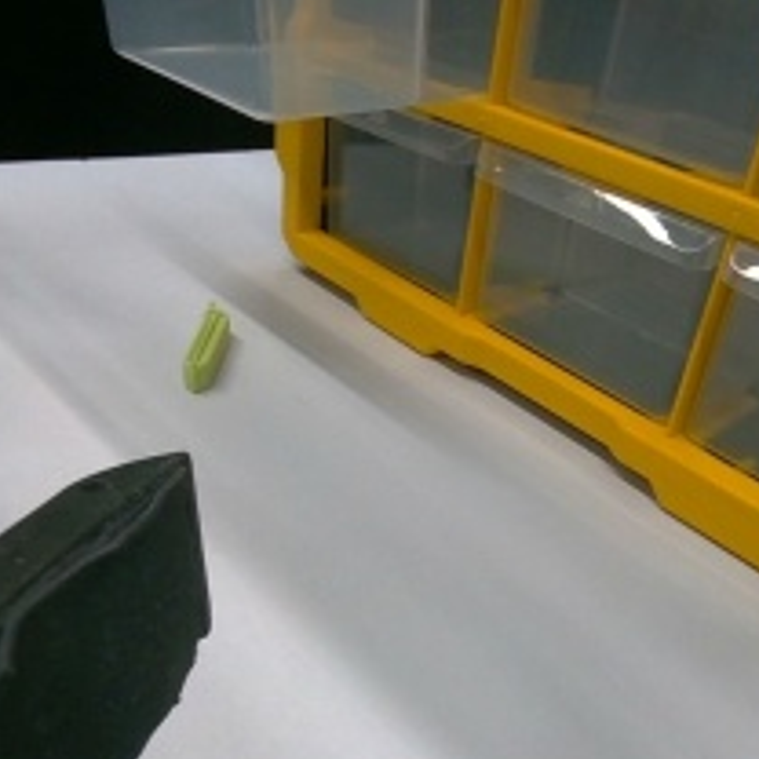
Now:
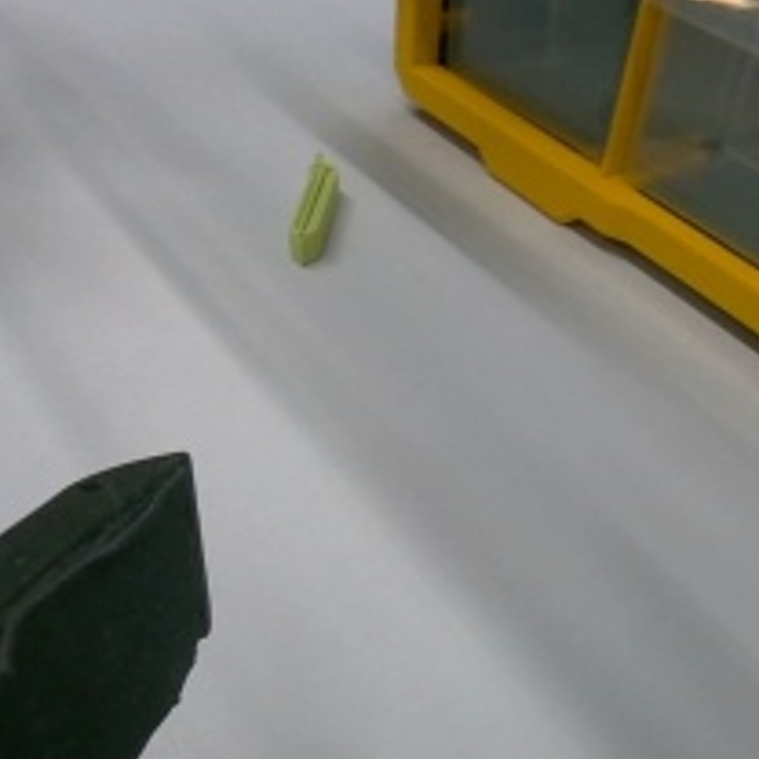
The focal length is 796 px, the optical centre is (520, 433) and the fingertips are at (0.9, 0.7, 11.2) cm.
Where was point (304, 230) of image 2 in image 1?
[197, 362]
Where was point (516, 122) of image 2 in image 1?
[386, 274]
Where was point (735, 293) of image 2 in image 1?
[567, 402]
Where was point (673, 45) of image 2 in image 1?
[506, 211]
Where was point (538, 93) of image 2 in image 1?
[404, 251]
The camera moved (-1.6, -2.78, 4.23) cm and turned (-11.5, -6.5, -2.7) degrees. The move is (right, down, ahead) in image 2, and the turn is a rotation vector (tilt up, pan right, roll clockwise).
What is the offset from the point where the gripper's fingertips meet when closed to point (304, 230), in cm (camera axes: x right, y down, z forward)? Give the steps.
In image 1: (197, 362)
Lens distortion: small
Corrected for the turn = (197, 362) rotated by (11.5, 6.5, 2.7) degrees = (295, 188)
Disparity in y = 188 - 230 = -42 px
Pixels from centre = 188 - 433 = -245 px
Depth = (focal length * move down - pixels from centre * move ahead) / disparity = (796 * (-2.78) - (-245) * 4.23) / (-42) = (-2212.88 - (-1036.35)) / (-42) = -1176.53 / (-42) = 28.0 cm
Right of the camera = (x - centre x) * depth / focal length = (304 - 520) * 28.0 / 796 = -7.6 cm
Down from the camera = (y - centre y) * depth / focal length = (230 - 433) * 28.0 / 796 = -7.1 cm
From the fingertips = (right, down, depth) - fingertips = (-7.6, -7.1, 28.0) - (0.9, 0.7, 11.2) = (-8.5, -7.8, 16.8) cm
Would the fingertips close on that exact spot? no
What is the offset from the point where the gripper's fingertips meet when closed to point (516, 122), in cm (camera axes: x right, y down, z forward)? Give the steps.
In image 1: (386, 274)
Lens distortion: small
Corrected for the turn = (386, 274) rotated by (11.5, 6.5, 2.7) degrees = (484, 97)
Disparity in x = 484 - 516 = -32 px
Pixels from centre = 484 - 520 = -36 px
Depth = (focal length * move right - pixels from centre * move ahead) / disparity = (796 * (-1.6) - (-36) * 4.23) / (-32) = (-1273.6 - (-152.28)) / (-32) = -1121.32 / (-32) = 35.0 cm
Right of the camera = (x - centre x) * depth / focal length = (516 - 520) * 35.0 / 796 = -0.2 cm
Down from the camera = (y - centre y) * depth / focal length = (122 - 433) * 35.0 / 796 = -13.7 cm
From the fingertips = (right, down, depth) - fingertips = (-0.2, -13.7, 35.0) - (0.9, 0.7, 11.2) = (-1.1, -14.4, 23.8) cm
Would the fingertips close on that exact spot? no
